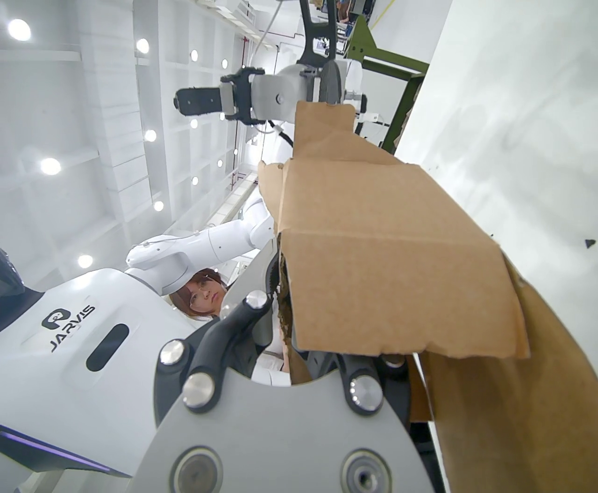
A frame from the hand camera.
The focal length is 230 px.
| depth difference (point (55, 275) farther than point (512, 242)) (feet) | 10 |
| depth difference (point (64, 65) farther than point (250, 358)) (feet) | 9 |
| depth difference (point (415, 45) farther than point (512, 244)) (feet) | 5 |
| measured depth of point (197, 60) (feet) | 15 |
